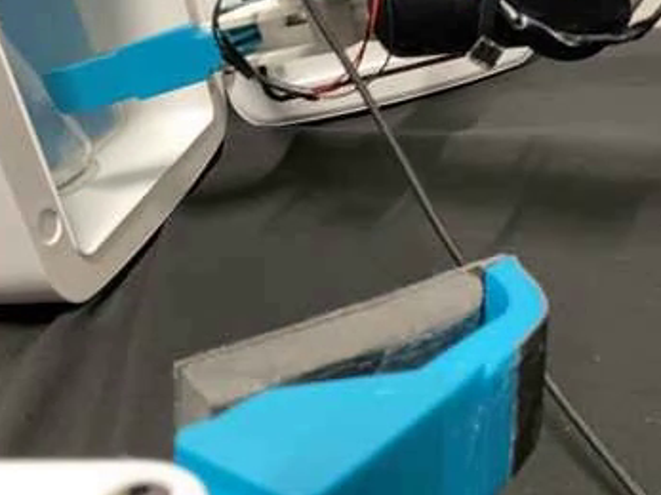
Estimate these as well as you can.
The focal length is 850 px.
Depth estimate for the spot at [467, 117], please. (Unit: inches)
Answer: 22.8
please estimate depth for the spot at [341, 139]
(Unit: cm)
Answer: 58.3
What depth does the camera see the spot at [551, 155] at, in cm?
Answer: 50.4
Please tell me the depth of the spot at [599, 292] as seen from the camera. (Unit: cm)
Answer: 37.8
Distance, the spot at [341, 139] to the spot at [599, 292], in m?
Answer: 0.253
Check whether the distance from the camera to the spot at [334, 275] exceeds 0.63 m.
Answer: nope
